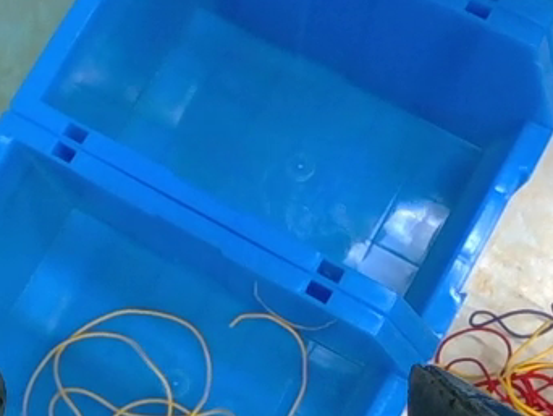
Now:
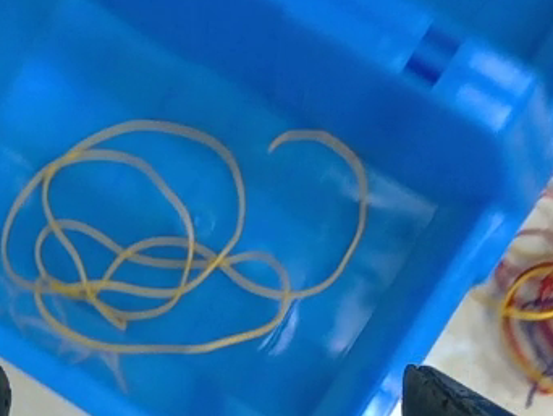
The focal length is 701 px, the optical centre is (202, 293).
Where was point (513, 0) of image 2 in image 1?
[435, 183]
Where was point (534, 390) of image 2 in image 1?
out of view
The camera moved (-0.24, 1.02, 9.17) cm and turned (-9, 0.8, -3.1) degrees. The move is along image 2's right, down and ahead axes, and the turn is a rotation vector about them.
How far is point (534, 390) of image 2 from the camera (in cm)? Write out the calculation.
In image 1: out of view, so can't triangulate
Estimated depth ≈ 31.9 cm
